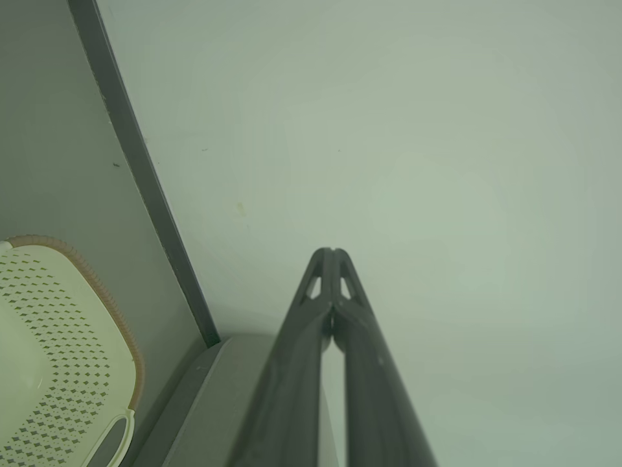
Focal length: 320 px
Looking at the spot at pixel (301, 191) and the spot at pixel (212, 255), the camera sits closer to the spot at pixel (301, 191).
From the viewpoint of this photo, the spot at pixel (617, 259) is 20.7 inches away.
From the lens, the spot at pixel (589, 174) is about 19.6 inches away.
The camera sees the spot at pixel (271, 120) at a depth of 22.4 inches.
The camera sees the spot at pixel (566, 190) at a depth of 20.5 inches.
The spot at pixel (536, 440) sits 28.9 inches from the camera.
